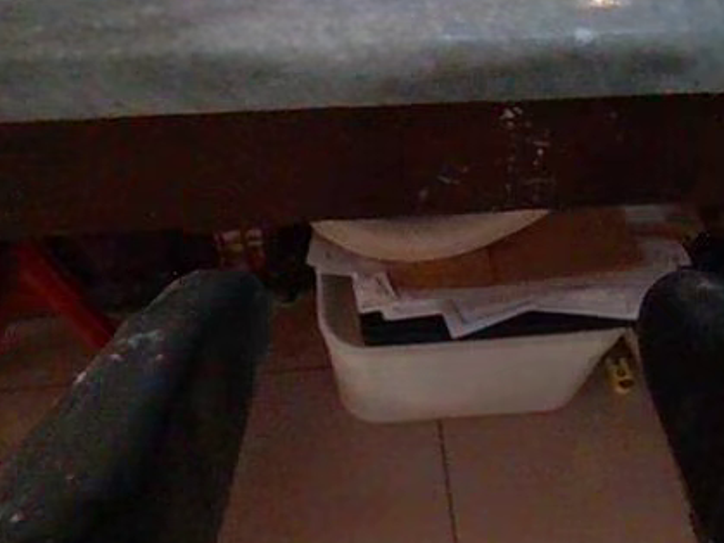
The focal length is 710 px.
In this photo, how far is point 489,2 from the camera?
145 millimetres

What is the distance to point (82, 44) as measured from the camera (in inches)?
5.33

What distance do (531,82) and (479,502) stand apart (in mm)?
702

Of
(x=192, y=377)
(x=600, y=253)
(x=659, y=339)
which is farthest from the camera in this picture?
(x=600, y=253)

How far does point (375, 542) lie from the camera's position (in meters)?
0.748

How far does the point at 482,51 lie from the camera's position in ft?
0.460

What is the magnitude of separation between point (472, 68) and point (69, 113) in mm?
80

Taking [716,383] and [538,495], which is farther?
[538,495]

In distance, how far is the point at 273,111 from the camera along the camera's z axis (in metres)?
0.143

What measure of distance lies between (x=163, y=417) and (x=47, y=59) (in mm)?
95

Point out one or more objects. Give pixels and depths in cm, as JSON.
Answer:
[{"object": "white bin", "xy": [457, 360], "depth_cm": 67.1}]

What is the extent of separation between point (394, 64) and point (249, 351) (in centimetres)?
7.2

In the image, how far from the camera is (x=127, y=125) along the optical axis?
143mm

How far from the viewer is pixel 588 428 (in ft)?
2.692

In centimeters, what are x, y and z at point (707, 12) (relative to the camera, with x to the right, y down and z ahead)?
(7.5, -5.6, 14.6)

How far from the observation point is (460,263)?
625mm

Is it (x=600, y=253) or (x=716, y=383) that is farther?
(x=600, y=253)

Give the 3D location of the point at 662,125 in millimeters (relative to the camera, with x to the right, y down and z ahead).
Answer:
(68, -33, 153)
